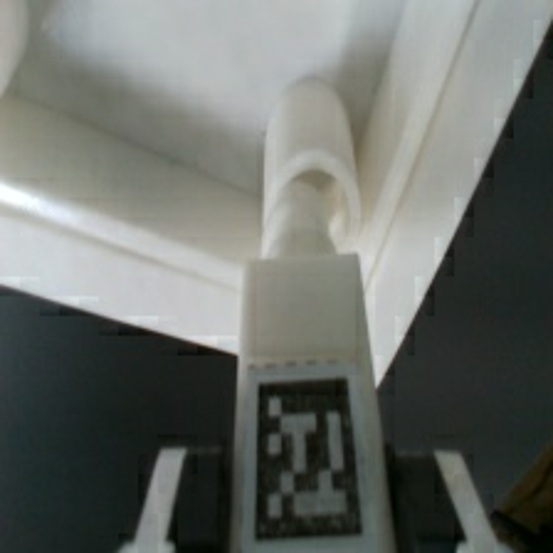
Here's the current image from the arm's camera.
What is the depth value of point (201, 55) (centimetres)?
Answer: Roughly 12.9 centimetres
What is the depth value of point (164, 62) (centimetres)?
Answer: Roughly 13.0 centimetres
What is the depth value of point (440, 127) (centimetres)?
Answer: Roughly 11.4 centimetres
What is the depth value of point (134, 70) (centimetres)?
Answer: Roughly 13.1 centimetres
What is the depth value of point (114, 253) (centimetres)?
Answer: Roughly 12.9 centimetres
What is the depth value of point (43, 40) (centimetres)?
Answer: Roughly 12.7 centimetres
